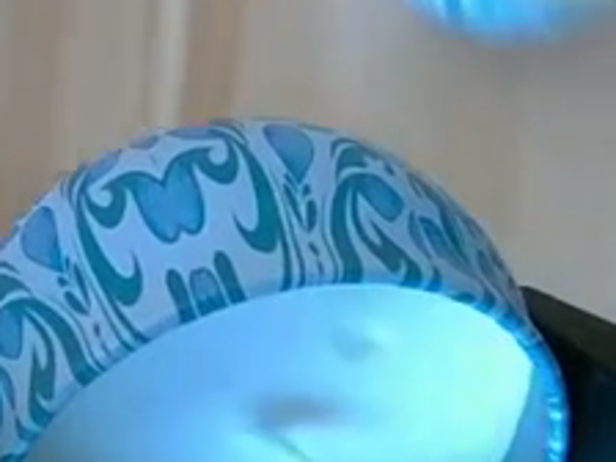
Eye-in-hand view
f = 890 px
i need the depth for the blue patterned candle bowl near (257, 405)
I need it in cm. Answer in JSON. Answer: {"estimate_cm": 9.1}
Which one's further back, the surface at (78, 31) or the surface at (26, 389)? Answer in JSON. Answer: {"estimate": "surface at (78, 31)"}
Checking: how far is the surface at (111, 265) from my camera right now? I need it in cm. Answer in JSON. Answer: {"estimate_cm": 7.7}
